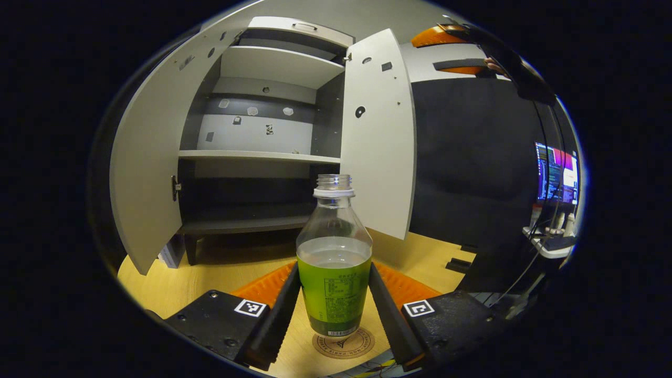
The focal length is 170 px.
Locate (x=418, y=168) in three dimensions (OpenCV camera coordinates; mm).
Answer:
(534, -171, 976)

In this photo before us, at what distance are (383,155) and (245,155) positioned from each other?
326 millimetres

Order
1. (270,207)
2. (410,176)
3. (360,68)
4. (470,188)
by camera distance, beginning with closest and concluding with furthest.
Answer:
(410,176) < (360,68) < (270,207) < (470,188)

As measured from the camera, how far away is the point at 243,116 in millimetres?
530

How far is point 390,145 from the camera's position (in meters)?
0.35

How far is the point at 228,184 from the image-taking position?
543 mm

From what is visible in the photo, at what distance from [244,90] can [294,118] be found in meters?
0.28

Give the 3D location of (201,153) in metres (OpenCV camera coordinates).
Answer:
(-0.306, -0.101, 0.285)

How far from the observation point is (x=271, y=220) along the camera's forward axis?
44.9cm

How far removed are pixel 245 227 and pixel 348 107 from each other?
1.619 feet

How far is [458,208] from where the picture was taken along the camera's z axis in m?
1.03

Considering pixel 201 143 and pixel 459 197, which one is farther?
pixel 459 197

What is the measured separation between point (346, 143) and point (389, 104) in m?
0.19

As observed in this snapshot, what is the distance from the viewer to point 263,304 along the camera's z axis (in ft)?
0.22

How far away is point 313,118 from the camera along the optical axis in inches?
28.04

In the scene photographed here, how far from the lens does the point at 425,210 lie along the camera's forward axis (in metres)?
1.05

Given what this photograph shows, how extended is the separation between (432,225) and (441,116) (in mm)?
964

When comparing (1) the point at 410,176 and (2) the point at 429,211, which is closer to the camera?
(1) the point at 410,176

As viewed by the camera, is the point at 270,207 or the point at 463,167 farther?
the point at 463,167

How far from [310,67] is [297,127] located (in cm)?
30.9

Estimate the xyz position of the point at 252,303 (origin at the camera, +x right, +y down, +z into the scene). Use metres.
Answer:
(-0.047, 0.071, 0.066)

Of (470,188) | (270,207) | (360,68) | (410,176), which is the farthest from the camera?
(470,188)

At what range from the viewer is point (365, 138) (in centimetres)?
41.3
